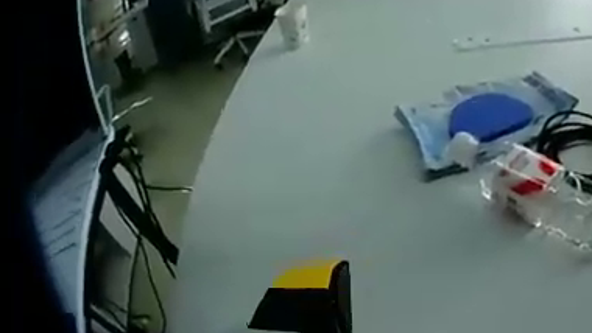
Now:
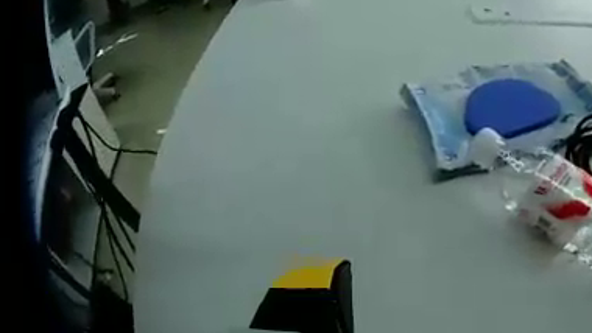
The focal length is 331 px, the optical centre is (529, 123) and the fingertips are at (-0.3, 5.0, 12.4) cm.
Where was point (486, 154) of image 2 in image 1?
[464, 154]
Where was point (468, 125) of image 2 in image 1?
[451, 134]
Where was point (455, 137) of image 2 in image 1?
[440, 144]
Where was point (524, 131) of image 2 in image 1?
[501, 134]
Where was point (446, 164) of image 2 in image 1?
[433, 165]
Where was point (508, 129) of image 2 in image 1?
[486, 134]
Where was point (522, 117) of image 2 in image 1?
[498, 123]
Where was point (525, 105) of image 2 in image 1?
[501, 112]
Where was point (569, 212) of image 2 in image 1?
[528, 189]
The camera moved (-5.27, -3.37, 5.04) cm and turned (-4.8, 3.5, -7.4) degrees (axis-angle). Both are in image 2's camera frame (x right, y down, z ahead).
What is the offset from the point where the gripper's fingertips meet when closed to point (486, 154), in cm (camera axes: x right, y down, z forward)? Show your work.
In image 1: (464, 154)
Lens distortion: small
Corrected for the turn = (464, 154) rotated by (4.8, -3.5, 7.4) degrees = (441, 116)
Shift in x = 441 − 486 = -45 px
Pixels from centre = 441 − 529 = -88 px
Depth = (focal length × move right − pixels from centre × move ahead) ÷ shift = (331 × (-5.27) − (-88) × 5.04) ÷ (-45) = (-1744.37 − (-443.52)) ÷ (-45) = -1300.85 ÷ (-45) = 28.9 cm
Right of the camera = (x − centre x) × depth ÷ focal length = (486 − 529) × 28.9 ÷ 331 = -3.8 cm
Down from the camera = (y − centre y) × depth ÷ focal length = (154 − 123) × 28.9 ÷ 331 = 2.7 cm
From the fingertips = (right, down, depth) − fingertips = (-3.8, 2.7, 28.9) − (-0.3, 5.0, 12.4) = (-3.5, -2.3, 16.5) cm
If I closed now, would that point be between the fingertips? no
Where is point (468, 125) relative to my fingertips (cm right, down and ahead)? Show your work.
In image 1: (451, 134)
Lens distortion: small
Corrected for the turn = (451, 134) rotated by (4.8, -3.5, 7.4) degrees = (430, 95)
Shift in x = 430 − 468 = -38 px
Pixels from centre = 430 − 529 = -99 px
Depth = (focal length × move right − pixels from centre × move ahead) ÷ shift = (331 × (-5.27) − (-99) × 5.04) ÷ (-38) = (-1744.37 − (-498.96)) ÷ (-38) = -1245.41 ÷ (-38) = 32.8 cm
Right of the camera = (x − centre x) × depth ÷ focal length = (468 − 529) × 32.8 ÷ 331 = -6.0 cm
Down from the camera = (y − centre y) × depth ÷ focal length = (125 − 123) × 32.8 ÷ 331 = 0.2 cm
From the fingertips = (right, down, depth) − fingertips = (-6.0, 0.2, 32.8) − (-0.3, 5.0, 12.4) = (-5.7, -4.8, 20.4) cm
If I closed now, would that point be between the fingertips? no
